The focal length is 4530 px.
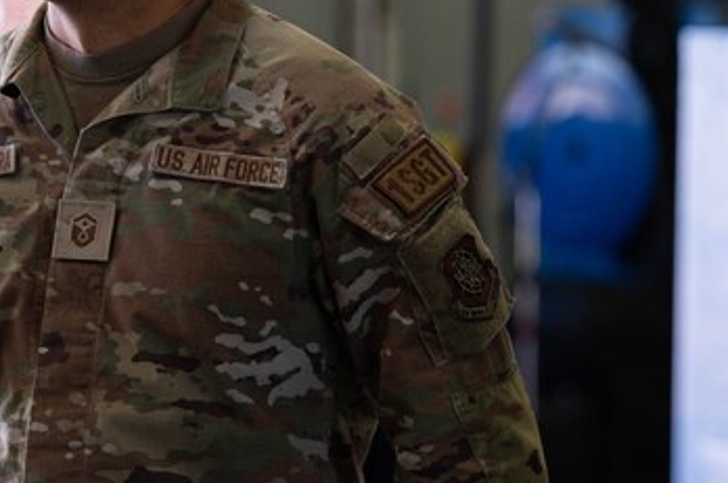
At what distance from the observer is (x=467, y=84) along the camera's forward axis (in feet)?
47.5

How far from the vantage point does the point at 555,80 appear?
44.2 ft

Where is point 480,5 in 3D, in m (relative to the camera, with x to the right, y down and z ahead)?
(0.37, -0.75, 14.31)

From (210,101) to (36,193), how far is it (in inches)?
7.9

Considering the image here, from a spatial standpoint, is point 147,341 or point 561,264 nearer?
point 147,341

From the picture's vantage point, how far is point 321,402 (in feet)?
14.7

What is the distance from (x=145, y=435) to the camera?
4.37m

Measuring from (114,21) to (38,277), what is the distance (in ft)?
1.26

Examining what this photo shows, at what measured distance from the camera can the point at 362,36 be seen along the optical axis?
47.2ft

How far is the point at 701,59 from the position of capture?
1086 centimetres

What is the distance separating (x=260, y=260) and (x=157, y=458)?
0.22 metres

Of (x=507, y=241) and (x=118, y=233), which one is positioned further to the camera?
(x=507, y=241)

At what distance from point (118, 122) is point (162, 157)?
0.11 m

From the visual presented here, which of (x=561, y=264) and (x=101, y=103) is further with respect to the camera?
(x=561, y=264)

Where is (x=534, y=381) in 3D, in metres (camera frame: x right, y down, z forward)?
(0.49, 0.40, 13.06)

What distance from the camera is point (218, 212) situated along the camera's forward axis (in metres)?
4.45

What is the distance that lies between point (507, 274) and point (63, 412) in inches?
368

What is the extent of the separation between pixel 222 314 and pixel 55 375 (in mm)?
177

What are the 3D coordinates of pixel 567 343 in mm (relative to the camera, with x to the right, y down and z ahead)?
(614, 309, 13705)

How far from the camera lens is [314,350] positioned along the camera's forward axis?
4.46 m

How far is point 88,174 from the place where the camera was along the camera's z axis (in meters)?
4.56
